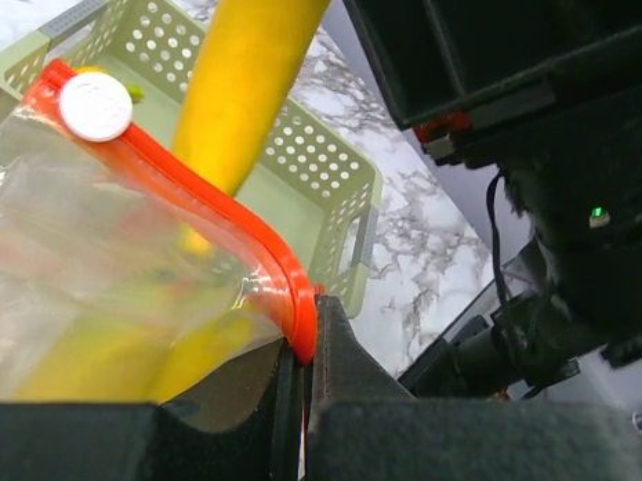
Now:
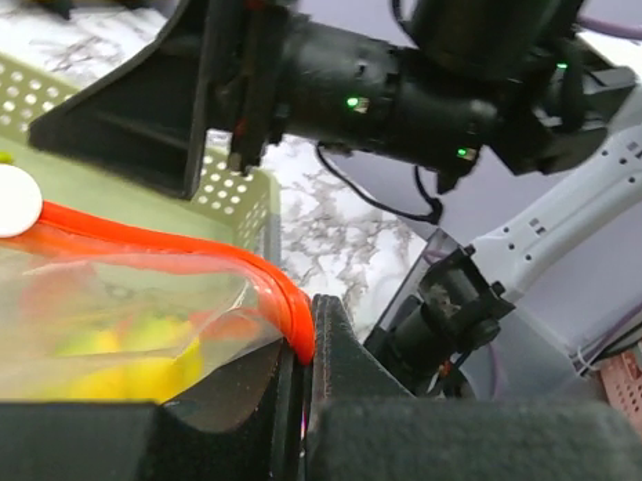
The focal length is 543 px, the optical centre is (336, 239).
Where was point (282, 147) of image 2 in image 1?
[382, 141]
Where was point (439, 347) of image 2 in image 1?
[501, 371]
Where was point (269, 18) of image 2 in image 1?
moved
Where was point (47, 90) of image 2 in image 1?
[190, 37]
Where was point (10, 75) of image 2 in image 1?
[161, 16]
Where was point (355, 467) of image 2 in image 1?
on the gripper
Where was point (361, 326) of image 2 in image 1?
[424, 333]
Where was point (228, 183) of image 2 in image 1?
[333, 166]
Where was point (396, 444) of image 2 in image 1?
on the gripper
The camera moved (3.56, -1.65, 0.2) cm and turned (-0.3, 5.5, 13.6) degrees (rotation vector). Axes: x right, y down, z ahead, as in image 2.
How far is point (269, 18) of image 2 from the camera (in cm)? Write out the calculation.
In image 1: it moved, so can't triangulate
Depth by eye ≈ 22.3 cm
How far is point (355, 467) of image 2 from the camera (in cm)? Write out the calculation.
In image 1: it moves with the camera, so can't triangulate
Depth by eye ≈ 3.1 cm
